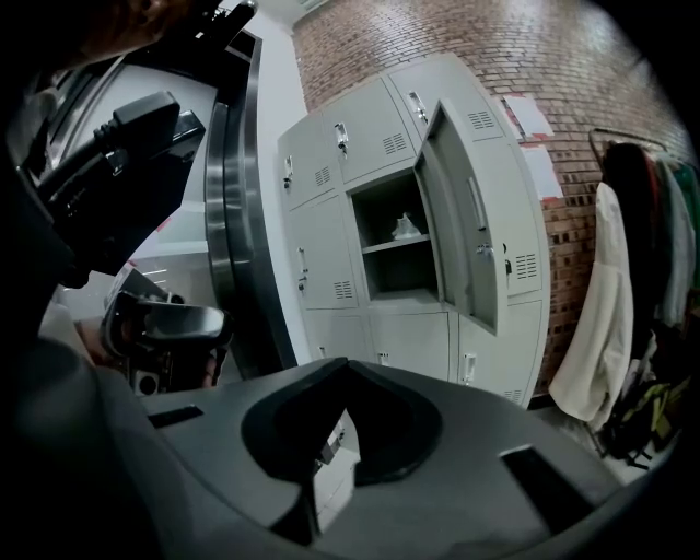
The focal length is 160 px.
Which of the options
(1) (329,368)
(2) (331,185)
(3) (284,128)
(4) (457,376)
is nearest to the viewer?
(1) (329,368)

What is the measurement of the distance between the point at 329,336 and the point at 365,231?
1.628ft

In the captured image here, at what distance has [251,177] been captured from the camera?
1.966 ft

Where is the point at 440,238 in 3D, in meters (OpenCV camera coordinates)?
(0.261, -0.108, 0.429)

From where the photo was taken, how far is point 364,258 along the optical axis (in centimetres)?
64.0

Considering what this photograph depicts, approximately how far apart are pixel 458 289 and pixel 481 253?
0.405 feet

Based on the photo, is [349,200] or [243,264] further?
[243,264]

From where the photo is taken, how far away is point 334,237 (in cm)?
61.3

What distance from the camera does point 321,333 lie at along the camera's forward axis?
720mm

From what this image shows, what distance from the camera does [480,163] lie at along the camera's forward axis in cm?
18.7

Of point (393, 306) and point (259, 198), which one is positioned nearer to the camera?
point (393, 306)

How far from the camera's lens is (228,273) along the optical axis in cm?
68.4

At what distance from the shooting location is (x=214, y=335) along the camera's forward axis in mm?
101

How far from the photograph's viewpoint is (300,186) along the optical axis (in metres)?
0.657

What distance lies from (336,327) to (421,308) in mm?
352

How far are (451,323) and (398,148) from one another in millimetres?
584

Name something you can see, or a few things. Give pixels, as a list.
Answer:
- pale coat (596, 328)
- brick wall (525, 66)

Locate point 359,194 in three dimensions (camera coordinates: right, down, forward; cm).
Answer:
(4.1, -31.6, 58.9)
